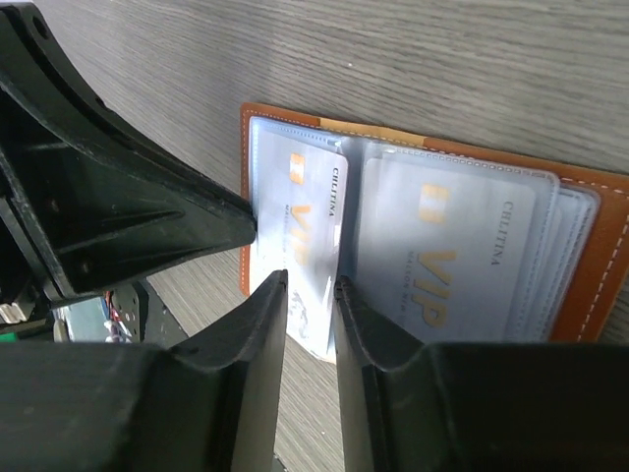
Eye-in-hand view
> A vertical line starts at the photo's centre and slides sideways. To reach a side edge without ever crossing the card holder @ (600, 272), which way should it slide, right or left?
left
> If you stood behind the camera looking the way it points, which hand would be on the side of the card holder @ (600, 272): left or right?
right
